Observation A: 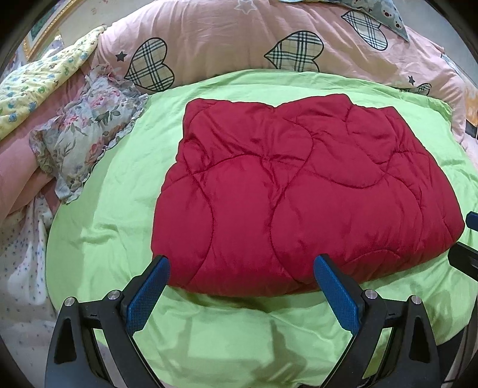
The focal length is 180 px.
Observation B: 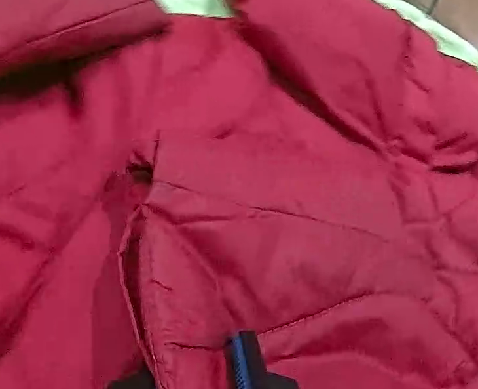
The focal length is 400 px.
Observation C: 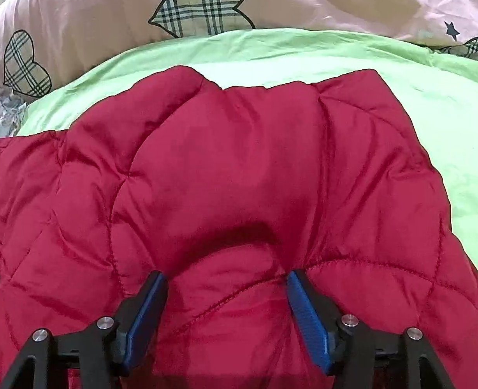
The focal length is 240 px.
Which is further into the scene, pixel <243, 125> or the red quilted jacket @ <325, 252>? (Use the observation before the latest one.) pixel <243, 125>
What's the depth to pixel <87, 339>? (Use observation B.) 14.9 cm
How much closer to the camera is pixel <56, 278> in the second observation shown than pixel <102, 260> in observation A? 16.7 cm
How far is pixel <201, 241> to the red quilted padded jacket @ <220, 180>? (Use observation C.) 3.1 cm
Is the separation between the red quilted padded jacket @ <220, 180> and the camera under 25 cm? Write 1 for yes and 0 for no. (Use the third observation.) 1
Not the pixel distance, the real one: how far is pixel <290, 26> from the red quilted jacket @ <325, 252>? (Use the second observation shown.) 16.8 cm
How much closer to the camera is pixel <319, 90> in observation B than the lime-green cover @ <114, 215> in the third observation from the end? 13.3 cm
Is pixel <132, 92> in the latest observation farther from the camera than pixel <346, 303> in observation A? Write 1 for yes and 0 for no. 1
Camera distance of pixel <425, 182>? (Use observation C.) 11.0 cm
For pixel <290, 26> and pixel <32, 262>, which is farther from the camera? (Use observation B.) pixel <290, 26>
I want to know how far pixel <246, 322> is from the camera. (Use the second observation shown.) 13.5 cm
